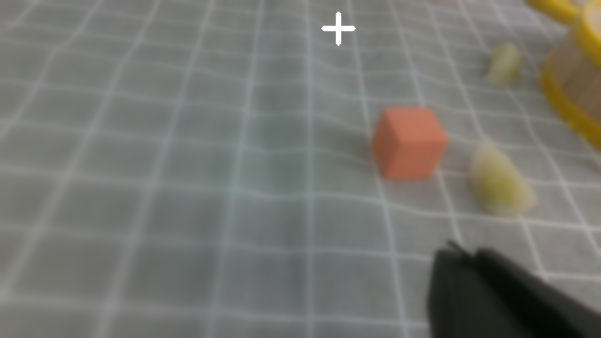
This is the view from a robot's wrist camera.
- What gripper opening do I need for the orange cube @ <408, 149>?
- about 0.052 m
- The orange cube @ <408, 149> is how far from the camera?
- about 0.268 m
